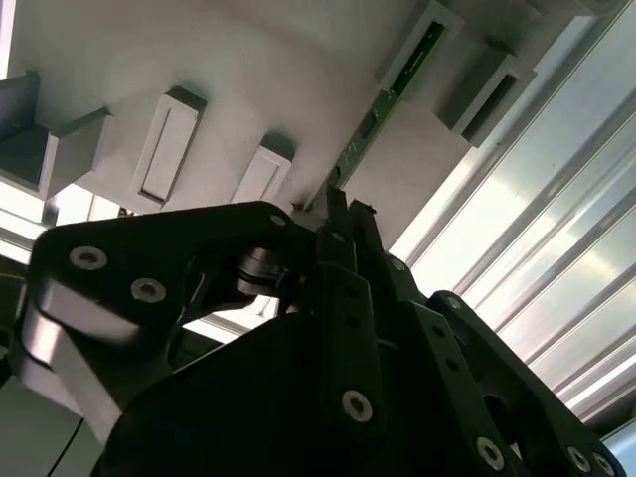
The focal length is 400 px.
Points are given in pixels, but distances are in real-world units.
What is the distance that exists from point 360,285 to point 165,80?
140mm

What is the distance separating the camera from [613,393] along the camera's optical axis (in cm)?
28.7

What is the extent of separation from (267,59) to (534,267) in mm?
190

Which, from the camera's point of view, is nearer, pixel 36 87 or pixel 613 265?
pixel 36 87

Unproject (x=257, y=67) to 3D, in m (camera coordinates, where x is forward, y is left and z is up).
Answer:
(0.175, 0.026, 0.075)

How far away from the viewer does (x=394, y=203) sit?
0.681 feet

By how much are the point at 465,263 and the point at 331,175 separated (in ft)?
0.331

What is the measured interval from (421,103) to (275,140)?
0.231 ft

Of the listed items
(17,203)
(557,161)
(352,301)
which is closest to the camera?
(352,301)

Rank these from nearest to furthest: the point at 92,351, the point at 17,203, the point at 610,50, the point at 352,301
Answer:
the point at 92,351
the point at 352,301
the point at 610,50
the point at 17,203

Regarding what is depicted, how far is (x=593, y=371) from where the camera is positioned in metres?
0.276

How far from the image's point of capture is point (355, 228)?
148 mm

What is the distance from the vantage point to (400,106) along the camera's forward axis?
18.1 centimetres

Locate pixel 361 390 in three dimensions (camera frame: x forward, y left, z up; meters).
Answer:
(0.068, -0.008, -0.027)

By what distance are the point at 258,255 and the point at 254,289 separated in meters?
0.010

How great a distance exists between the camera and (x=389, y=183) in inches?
7.93

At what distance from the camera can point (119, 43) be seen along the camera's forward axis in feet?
0.563

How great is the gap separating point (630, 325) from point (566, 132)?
149 mm

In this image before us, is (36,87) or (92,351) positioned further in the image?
(36,87)

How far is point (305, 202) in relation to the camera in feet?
0.683

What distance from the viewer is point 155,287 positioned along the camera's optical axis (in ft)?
0.244

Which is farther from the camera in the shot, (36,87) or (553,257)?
(553,257)

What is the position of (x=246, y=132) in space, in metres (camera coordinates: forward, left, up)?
(0.190, 0.034, 0.050)
